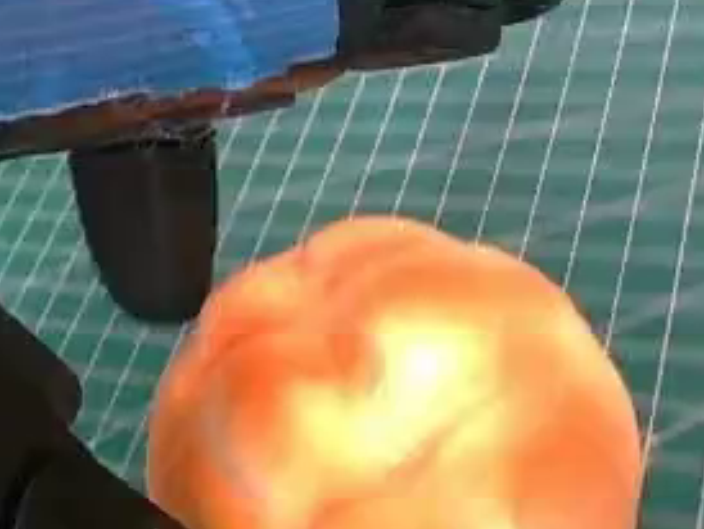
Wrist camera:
Estimate how far from the lens the point at (525, 142) is. A rough figure will do.
216 mm
So how far away from us is the point at (599, 170) in this picture? A rough figure will do.
205 mm
Find the distance between the point at (530, 119) and the point at (556, 270). A rough figure will do.
41 mm
depth from camera for the point at (556, 270)
A rough figure will do.
194 mm
